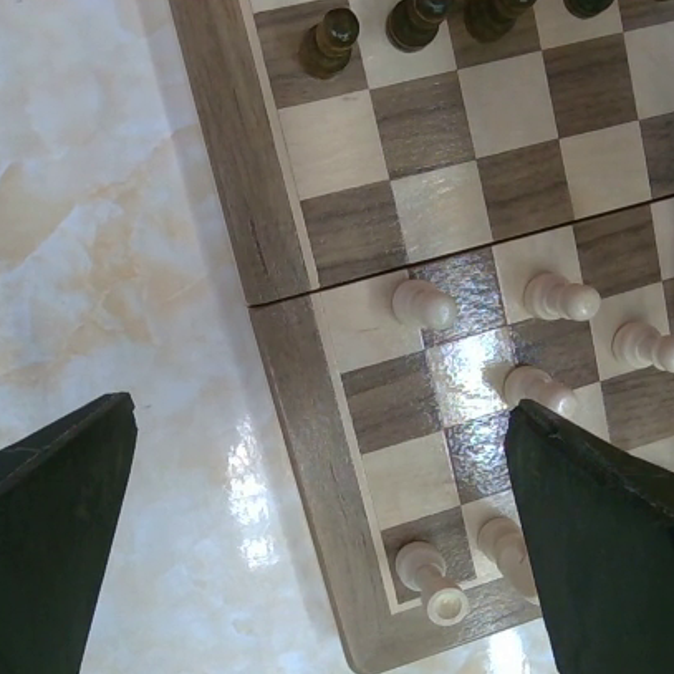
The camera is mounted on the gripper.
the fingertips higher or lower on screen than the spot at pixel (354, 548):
higher
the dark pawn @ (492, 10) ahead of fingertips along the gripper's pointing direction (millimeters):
122
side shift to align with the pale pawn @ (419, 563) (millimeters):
right 36
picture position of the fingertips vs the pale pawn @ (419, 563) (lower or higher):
higher
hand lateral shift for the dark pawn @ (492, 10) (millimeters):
right 54
